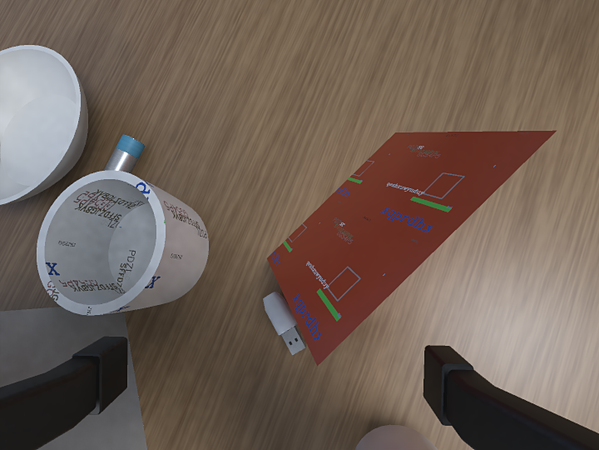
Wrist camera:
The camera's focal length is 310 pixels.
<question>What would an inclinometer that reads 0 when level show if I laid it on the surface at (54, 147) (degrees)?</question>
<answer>Around 0°</answer>
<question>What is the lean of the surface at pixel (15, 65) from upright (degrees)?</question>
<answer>Around 32°</answer>
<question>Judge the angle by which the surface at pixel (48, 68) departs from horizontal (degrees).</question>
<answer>Around 53°</answer>
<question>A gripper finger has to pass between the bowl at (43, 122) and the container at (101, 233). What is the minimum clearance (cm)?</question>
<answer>Around 3.4 cm</answer>
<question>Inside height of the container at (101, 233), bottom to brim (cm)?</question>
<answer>Around 3.9 cm</answer>
